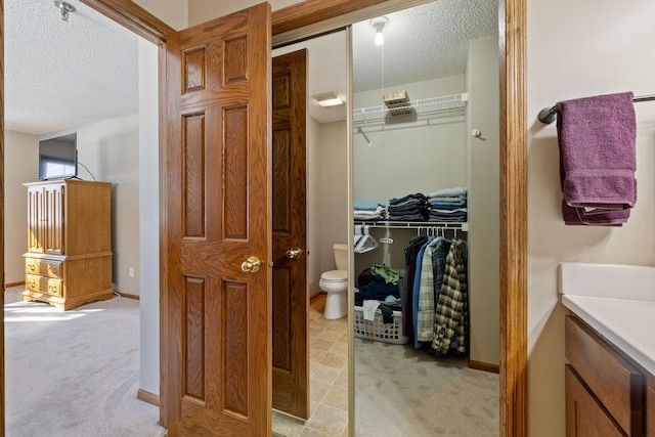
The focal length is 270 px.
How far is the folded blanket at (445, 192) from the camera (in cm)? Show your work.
Edge pixels: (428, 196), (467, 190)
Actual size ≈ 35.2 cm
Apparent size = sqrt((467 - 428)^2 + (196 - 190)^2) = 39 px
Distance from the camera = focal length * actual size / apparent size = 270 * 35.2 / 39 = 243.7 cm
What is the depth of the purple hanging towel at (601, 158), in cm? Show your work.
Edge pixels: (596, 96), (597, 225)
Actual size ≈ 37.9 cm
Apparent size = sqrt((597 - 596)^2 + (225 - 96)^2) = 129 px
Distance from the camera = focal length * actual size / apparent size = 270 * 37.9 / 129 = 79.3 cm
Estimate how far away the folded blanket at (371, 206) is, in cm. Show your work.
Edge pixels: (353, 205), (385, 206)
Actual size ≈ 32.8 cm
Apparent size = sqrt((385 - 353)^2 + (206 - 205)^2) = 32 px
Distance from the camera = focal length * actual size / apparent size = 270 * 32.8 / 32 = 276.8 cm
